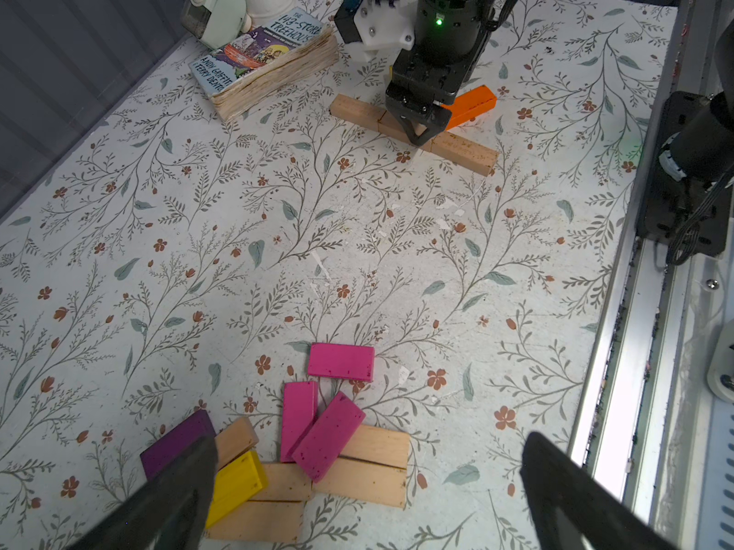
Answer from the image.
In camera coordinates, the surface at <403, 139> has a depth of 38.4 centimetres.
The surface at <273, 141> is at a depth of 41.6 centimetres.
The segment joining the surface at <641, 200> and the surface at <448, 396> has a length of 28.5 centimetres.
